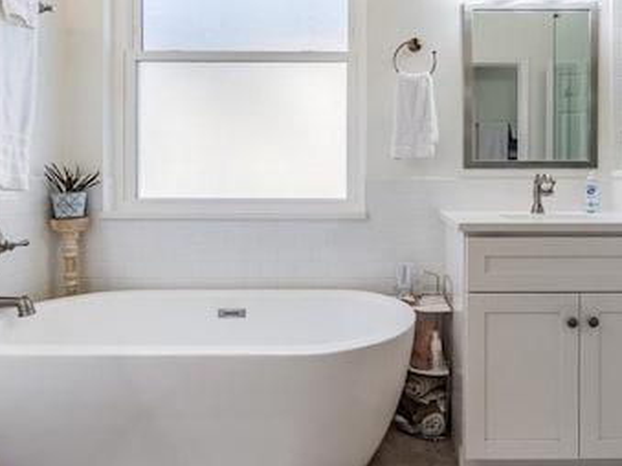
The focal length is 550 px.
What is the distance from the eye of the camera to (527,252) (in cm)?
170

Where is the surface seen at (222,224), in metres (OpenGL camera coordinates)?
(-0.36, 0.04, -2.44)

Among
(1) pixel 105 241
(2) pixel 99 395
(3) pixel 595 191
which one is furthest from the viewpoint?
(1) pixel 105 241

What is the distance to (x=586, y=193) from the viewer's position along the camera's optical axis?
211cm

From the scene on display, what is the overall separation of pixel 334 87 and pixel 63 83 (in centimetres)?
114

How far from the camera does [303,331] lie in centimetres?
228

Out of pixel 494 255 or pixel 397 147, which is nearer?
pixel 494 255

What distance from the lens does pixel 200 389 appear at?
155 centimetres

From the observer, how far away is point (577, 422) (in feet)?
5.61

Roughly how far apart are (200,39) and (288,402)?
5.44 ft

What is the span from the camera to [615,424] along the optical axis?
1.69 metres

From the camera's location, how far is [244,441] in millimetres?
1597

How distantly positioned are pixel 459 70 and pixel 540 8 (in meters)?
0.44

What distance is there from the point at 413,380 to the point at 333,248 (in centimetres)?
63

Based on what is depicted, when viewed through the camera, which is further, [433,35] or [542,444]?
[433,35]

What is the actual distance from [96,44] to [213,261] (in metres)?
1.05

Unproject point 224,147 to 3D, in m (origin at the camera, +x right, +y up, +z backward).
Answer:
(-0.37, 0.39, -2.50)

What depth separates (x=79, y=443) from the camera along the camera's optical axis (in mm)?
1633

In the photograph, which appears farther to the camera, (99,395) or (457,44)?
(457,44)

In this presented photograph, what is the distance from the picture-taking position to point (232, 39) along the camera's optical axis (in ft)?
8.03

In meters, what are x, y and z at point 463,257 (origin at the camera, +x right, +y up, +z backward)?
(0.50, -0.08, -1.75)

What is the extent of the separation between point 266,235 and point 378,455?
0.97 meters

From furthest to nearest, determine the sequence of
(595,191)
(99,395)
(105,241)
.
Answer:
(105,241), (595,191), (99,395)
